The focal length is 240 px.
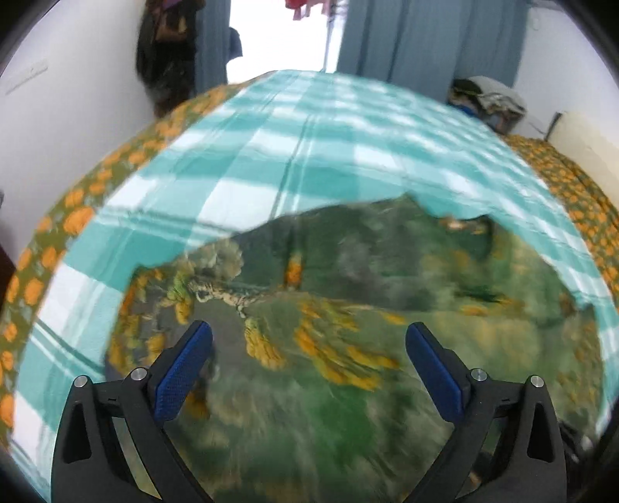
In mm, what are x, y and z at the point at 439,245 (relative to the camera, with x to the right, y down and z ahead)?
(126, -10, 205)

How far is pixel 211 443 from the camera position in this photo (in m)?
0.088

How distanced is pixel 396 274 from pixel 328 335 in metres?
0.081

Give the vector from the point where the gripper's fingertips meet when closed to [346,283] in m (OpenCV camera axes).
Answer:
(0.027, -0.016, 0.038)

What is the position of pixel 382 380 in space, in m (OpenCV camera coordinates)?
(0.043, 0.073, 0.122)

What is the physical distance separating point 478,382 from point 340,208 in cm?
17.5

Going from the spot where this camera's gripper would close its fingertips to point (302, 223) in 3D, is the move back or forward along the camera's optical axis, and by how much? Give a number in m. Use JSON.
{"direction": "forward", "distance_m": 0.062}

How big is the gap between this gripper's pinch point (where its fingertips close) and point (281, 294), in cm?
3.0

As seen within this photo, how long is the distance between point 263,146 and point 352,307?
0.961 feet

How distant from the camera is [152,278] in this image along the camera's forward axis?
145mm

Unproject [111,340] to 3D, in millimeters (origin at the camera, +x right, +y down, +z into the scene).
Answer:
(-129, 55, 110)

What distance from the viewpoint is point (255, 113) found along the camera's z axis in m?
0.447

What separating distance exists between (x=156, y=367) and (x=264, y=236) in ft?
0.425

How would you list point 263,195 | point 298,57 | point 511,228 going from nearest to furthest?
point 263,195
point 511,228
point 298,57

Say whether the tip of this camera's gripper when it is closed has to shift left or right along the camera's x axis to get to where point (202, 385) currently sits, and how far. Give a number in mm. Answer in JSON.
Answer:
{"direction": "left", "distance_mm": 57}

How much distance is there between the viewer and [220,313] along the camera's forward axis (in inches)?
5.42

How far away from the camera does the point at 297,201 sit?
10.24 inches

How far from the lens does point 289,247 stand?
17.8 cm

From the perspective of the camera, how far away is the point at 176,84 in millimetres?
1377

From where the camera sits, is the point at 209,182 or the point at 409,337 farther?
the point at 209,182

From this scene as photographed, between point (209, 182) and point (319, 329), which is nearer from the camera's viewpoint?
point (319, 329)

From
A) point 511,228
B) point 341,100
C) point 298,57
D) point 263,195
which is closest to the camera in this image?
point 263,195

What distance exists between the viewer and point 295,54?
1.843 m

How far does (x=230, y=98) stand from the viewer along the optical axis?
534mm

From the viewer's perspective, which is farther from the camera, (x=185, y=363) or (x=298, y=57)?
(x=298, y=57)

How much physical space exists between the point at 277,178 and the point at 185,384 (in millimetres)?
255

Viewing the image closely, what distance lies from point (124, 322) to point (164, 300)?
36 mm
